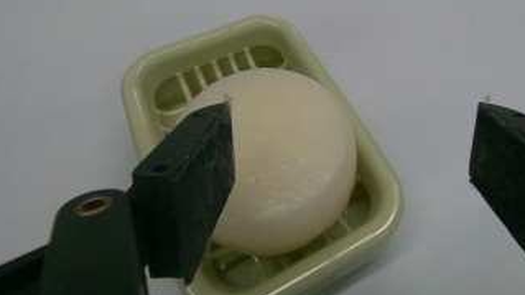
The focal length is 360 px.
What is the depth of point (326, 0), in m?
0.232
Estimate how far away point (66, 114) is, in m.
0.183
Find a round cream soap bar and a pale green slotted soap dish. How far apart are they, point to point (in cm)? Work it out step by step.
Round cream soap bar: at (282, 155), depth ≈ 12.9 cm
Pale green slotted soap dish: at (380, 178), depth ≈ 13.6 cm
Difference in the image plane ≈ 3.8 cm
Depth difference = 13.6 - 12.9 = 0.7 cm
Straight-line distance = √(difference in the image plane² + depth difference²) = √(3.8² + 0.7²) = 3.9 cm
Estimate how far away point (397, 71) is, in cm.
20.3
